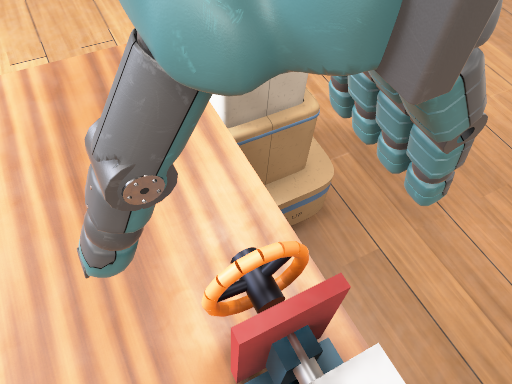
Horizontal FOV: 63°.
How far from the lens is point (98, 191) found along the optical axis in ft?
0.59

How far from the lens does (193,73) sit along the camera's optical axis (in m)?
0.12

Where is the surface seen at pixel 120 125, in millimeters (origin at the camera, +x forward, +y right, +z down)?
(155, -50, -25)

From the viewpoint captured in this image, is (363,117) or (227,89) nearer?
(227,89)

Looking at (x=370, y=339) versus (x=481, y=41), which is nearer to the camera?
(x=481, y=41)

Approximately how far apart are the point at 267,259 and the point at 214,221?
20.7cm

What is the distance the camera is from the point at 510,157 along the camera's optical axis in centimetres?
172.8

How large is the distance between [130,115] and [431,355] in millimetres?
1340

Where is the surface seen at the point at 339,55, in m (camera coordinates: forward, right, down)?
(0.107, 0.021, -0.035)

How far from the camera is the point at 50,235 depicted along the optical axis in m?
0.53

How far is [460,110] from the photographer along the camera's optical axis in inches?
6.64

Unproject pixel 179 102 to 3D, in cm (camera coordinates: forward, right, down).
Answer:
(14.8, -2.7, -3.2)

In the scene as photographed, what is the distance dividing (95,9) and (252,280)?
7.347 feet

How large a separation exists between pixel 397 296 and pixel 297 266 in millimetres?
1061

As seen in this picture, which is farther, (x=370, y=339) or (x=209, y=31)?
(x=370, y=339)

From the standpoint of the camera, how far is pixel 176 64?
0.12 m

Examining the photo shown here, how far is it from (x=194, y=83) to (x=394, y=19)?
55 mm

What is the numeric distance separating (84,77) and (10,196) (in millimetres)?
246

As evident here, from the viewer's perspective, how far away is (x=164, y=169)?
17.2cm

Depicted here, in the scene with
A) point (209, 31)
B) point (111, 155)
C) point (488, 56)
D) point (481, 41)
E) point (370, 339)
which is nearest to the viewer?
point (209, 31)

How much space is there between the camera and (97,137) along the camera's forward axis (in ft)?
0.54

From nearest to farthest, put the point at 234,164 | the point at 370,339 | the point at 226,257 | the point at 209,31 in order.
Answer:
the point at 209,31
the point at 226,257
the point at 234,164
the point at 370,339

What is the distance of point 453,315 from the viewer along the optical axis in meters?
1.32
